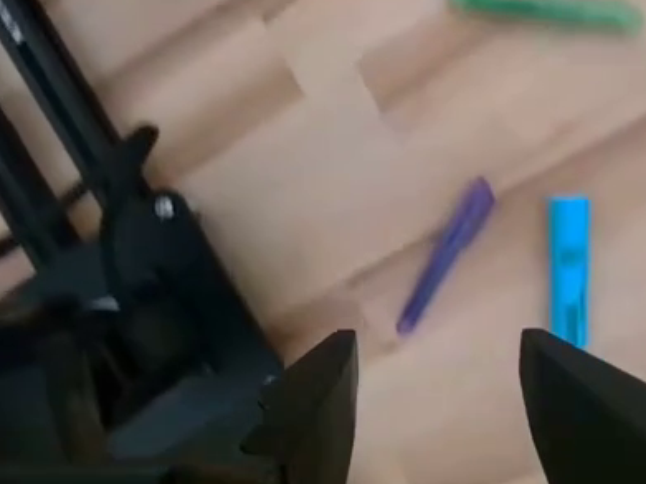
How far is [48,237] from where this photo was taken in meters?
0.31

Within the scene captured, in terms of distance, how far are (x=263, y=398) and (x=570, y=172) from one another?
0.22 meters

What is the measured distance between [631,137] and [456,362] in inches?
5.49

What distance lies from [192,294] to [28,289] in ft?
0.34

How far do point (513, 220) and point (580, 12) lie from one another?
100 mm

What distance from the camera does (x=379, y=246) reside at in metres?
0.28

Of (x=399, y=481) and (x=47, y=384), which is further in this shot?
(x=399, y=481)

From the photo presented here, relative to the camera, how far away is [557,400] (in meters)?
0.08

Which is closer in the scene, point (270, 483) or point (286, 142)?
point (270, 483)

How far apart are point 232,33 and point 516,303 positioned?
0.654 feet

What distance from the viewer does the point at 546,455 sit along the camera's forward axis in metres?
0.09

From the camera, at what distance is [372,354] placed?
0.932ft

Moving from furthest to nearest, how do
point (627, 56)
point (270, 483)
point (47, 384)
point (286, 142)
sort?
point (286, 142) > point (627, 56) > point (47, 384) > point (270, 483)

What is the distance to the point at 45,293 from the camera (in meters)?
0.31

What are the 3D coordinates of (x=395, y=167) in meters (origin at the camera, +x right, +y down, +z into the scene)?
(0.037, -0.037, 0.269)

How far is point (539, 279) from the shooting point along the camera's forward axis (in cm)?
25.4

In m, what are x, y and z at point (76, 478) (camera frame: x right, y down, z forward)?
(-0.016, 0.015, 0.036)

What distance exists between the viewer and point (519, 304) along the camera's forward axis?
0.848 feet

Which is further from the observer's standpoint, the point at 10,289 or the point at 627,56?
the point at 10,289

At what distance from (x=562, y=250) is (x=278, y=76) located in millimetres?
165

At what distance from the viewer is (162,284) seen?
276 millimetres

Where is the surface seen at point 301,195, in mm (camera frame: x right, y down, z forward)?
(-10, -24, 285)

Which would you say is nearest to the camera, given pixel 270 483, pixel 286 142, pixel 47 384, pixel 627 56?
pixel 270 483
